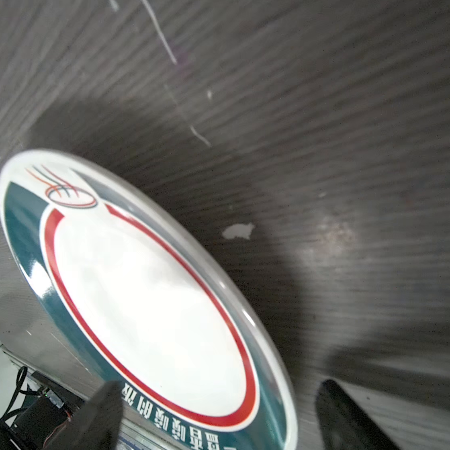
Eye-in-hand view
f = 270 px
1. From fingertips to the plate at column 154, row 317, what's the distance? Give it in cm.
About 5.4 centimetres.
